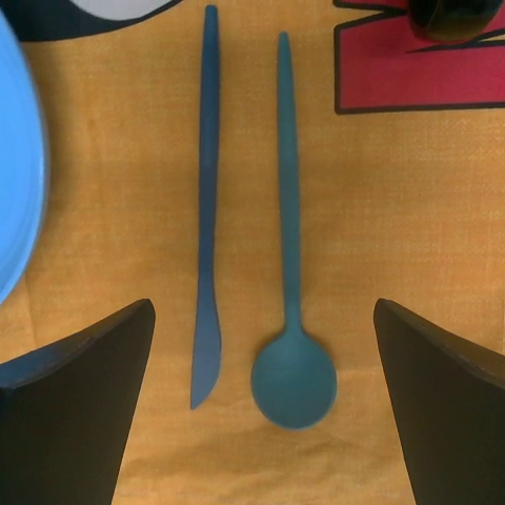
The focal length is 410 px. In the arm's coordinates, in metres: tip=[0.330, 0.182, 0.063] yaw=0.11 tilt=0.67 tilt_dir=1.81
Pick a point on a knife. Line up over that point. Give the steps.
Knife: at (205, 211)
Where the gripper would land: (272, 274)
Offset right in the image ≈ -0.030 m
Offset up in the image ≈ 0.029 m
Image right, in the arm's axes = (cos(yaw), sin(yaw)) = (cos(0.11), sin(0.11)) = (0.994, 0.110)
Image up, in the arm's axes = (-sin(yaw), cos(yaw)) = (-0.110, 0.994)
Move = offset right * image right + offset up * image up = -0.030 * (0.994, 0.110) + 0.029 * (-0.110, 0.994) = (-0.033, 0.026) m
Target = tip + move = (0.330, 0.182) + (-0.033, 0.026) = (0.297, 0.208) m
Distance to move = sqrt((-0.033)^2 + 0.026^2) = 0.042 m
Lined up before moving (within 0.02 m)? 0.042 >= 0.02, so no
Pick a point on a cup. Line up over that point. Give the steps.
Cup: at (457, 16)
Where the gripper would land: (272, 274)
Offset right in the image ≈ 0.055 m
Offset up in the image ≈ 0.088 m
Image right, in the arm's axes = (cos(yaw), sin(yaw)) = (cos(0.11), sin(0.11)) = (0.994, 0.110)
Image up, in the arm's axes = (-sin(yaw), cos(yaw)) = (-0.110, 0.994)
Move = offset right * image right + offset up * image up = 0.055 * (0.994, 0.110) + 0.088 * (-0.110, 0.994) = (0.045, 0.094) m
Target = tip + move = (0.330, 0.182) + (0.045, 0.094) = (0.375, 0.276) m
Distance to move = sqrt(0.045^2 + 0.094^2) = 0.104 m
Lined up before moving (within 0.02 m)? 0.104 >= 0.02, so no
